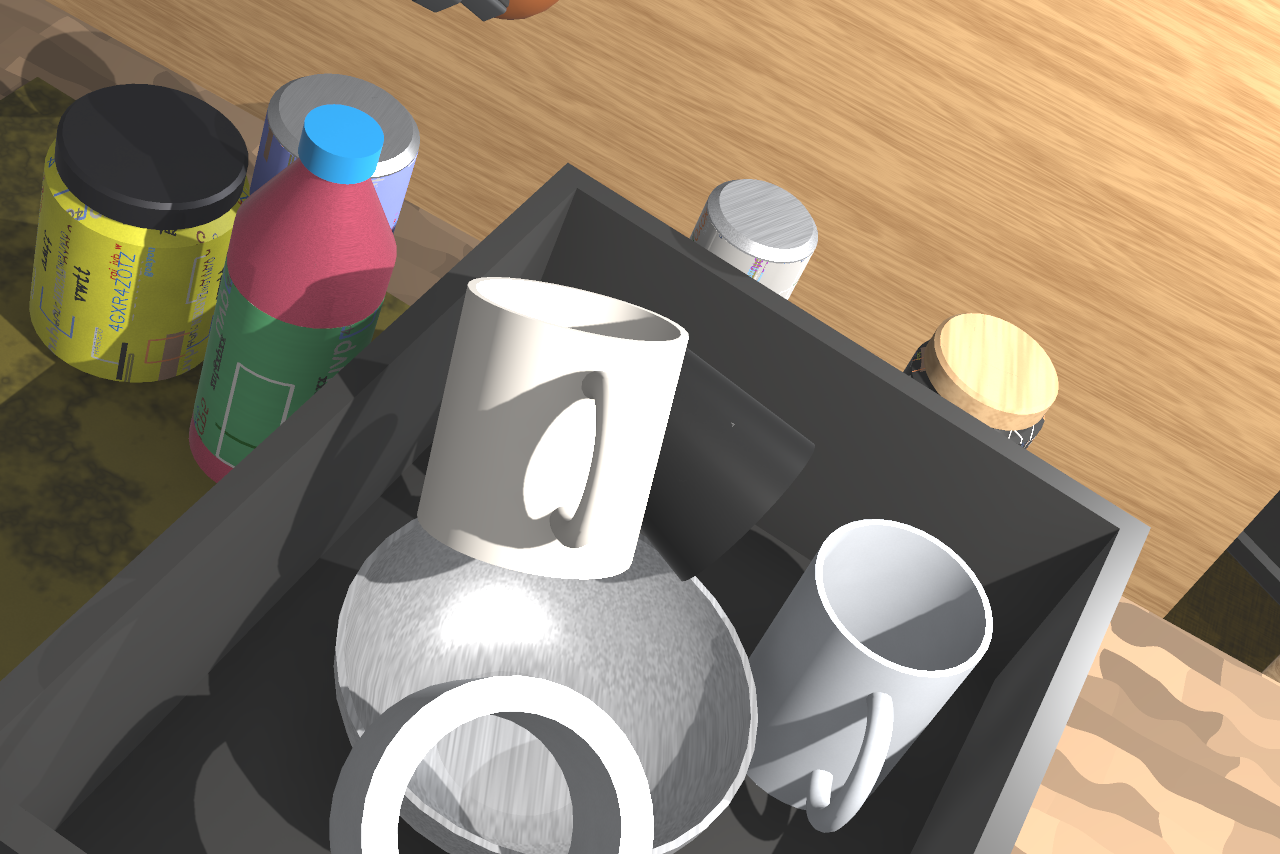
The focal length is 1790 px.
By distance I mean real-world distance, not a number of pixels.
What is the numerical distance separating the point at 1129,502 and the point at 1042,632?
0.537 meters

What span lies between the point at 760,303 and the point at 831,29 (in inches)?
17.07

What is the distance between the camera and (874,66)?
3.806 feet

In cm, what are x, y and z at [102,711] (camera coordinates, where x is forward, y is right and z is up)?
(61.4, -18.4, -9.8)

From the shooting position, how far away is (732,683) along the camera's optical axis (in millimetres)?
726

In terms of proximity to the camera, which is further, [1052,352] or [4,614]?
[1052,352]

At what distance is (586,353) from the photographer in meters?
0.612

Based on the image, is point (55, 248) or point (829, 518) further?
point (829, 518)

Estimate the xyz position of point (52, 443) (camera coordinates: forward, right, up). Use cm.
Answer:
(75.8, -24.9, -0.7)

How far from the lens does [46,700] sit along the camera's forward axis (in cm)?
55.6

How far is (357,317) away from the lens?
70.5 centimetres

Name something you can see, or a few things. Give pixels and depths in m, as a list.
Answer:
- jar (135,231): 0.725 m

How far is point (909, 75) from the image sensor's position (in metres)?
1.154

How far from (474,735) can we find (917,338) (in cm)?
64.2

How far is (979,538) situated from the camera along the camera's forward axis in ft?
2.610

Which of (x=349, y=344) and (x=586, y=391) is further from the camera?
(x=349, y=344)

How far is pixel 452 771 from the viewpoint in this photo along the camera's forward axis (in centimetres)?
70.8

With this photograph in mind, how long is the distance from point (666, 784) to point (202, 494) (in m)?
0.233
